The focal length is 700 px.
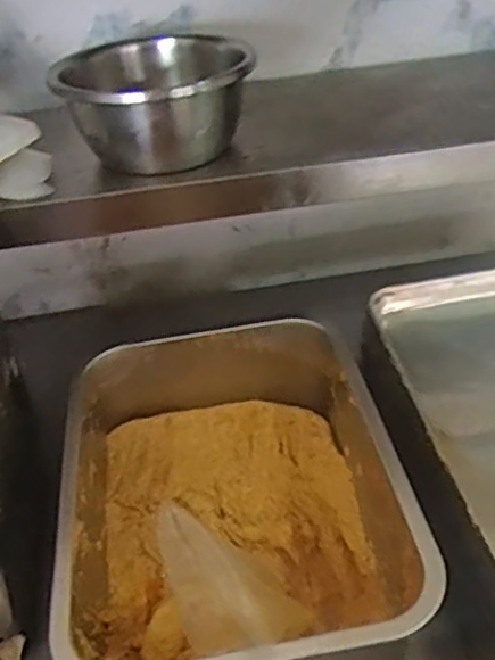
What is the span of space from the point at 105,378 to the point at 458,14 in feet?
2.128

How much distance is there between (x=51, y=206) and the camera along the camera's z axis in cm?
61.9

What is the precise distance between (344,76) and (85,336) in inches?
20.62

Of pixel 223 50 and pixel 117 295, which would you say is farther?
pixel 117 295

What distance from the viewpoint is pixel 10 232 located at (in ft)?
2.031

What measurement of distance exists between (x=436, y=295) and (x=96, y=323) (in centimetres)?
52.4

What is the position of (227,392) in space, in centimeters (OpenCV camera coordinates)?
(-2.2, 6.5, 74.2)

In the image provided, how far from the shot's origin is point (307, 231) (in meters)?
1.022

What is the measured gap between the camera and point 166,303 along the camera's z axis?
1069 mm

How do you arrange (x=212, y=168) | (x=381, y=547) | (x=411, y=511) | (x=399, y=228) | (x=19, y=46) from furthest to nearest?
(x=399, y=228)
(x=19, y=46)
(x=212, y=168)
(x=381, y=547)
(x=411, y=511)

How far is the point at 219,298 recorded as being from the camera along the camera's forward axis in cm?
108.2

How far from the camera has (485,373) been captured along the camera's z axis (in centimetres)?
69.2

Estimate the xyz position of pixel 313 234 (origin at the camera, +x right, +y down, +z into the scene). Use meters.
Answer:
(0.097, -0.140, 1.029)

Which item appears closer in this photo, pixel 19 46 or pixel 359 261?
pixel 19 46

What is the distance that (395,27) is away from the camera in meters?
0.897

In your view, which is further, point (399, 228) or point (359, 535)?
point (399, 228)

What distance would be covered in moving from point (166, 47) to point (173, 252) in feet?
1.143

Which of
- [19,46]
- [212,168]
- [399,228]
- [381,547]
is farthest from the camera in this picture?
[399,228]

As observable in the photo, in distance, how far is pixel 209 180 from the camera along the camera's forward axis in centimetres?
65.0

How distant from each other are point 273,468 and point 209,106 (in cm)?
35.7

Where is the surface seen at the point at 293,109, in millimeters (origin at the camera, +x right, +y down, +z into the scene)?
(52, -253, 798)

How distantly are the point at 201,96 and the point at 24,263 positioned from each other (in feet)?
1.376

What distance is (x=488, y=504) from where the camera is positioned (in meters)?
0.527
